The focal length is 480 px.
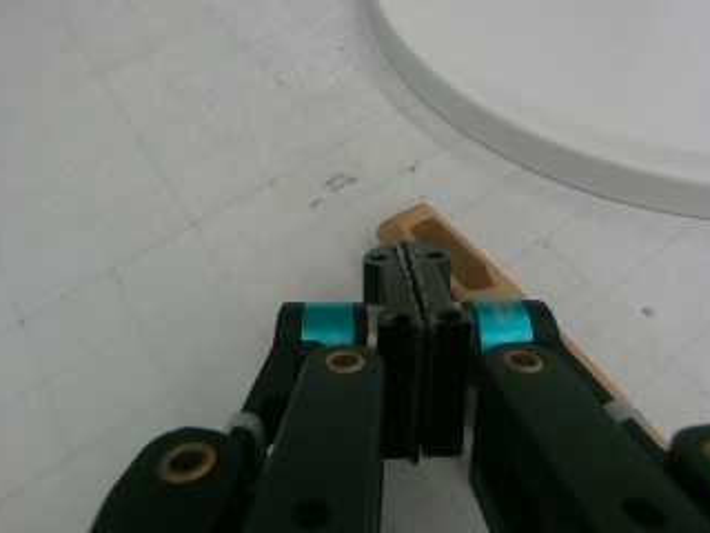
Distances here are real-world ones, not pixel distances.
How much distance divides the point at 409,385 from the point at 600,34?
12.7 centimetres

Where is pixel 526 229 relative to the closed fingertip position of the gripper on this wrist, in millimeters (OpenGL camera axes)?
(36, 16, -11)

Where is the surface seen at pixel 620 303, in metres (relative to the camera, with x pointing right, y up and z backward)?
(0.062, -0.009, -0.112)

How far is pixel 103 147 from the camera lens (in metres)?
0.146

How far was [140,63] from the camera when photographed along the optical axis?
0.543 feet

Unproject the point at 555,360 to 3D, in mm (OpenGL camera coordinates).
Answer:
(29, -14, -69)

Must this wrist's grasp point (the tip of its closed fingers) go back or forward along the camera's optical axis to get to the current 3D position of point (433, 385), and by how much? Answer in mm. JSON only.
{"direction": "back", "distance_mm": 37}

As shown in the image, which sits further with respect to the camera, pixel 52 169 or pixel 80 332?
pixel 52 169

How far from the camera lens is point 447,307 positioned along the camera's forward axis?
78 mm

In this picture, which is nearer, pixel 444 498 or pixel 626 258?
pixel 444 498

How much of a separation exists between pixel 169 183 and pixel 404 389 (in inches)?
3.80

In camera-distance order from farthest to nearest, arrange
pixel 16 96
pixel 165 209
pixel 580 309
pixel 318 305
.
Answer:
pixel 16 96 → pixel 165 209 → pixel 580 309 → pixel 318 305

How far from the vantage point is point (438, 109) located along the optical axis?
0.474ft

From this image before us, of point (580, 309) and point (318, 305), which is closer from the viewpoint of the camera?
point (318, 305)

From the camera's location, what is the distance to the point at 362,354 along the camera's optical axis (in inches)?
2.81

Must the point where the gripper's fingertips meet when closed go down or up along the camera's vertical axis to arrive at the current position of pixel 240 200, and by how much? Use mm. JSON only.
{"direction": "up", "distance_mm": 24}

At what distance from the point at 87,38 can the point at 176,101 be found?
0.054 m

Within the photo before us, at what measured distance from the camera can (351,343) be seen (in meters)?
0.081

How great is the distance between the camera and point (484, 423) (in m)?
0.070

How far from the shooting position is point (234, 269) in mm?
122

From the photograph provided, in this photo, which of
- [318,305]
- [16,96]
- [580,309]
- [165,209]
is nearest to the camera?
[318,305]

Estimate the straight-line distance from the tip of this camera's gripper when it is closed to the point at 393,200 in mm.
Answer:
30

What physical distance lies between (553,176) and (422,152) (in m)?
0.036

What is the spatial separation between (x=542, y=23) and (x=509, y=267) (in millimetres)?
82

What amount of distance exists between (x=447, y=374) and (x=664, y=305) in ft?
0.222

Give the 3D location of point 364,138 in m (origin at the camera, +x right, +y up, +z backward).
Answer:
(0.003, 0.038, -0.142)

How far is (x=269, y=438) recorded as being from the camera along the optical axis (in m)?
0.072
